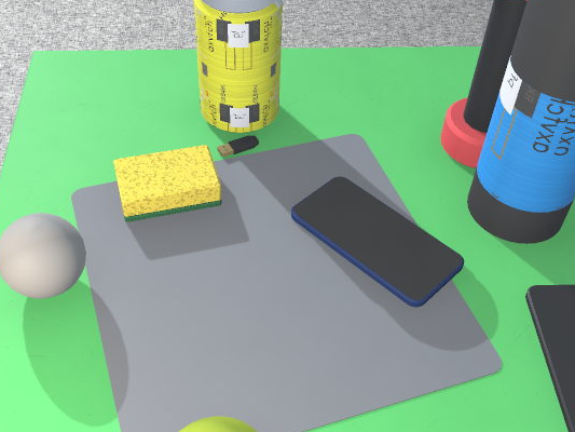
Along the viewing direction, how far away is the point at x=550, y=331?
(A) 7 inches
(B) 12 inches
(C) 42 inches
(D) 23 inches
(D) 23 inches

Is it the ball seen at x=40, y=255 or the plug seen at x=237, y=146 that's closer to the camera?
(A) the ball
(B) the plug
(A) the ball

Can you tell how far the point at x=230, y=420 is from the camera?
(A) 33 inches
(B) 18 inches
(B) 18 inches

Find the distance between the jar seen at x=238, y=48 and the camera.
(A) 46 inches
(B) 26 inches
(B) 26 inches

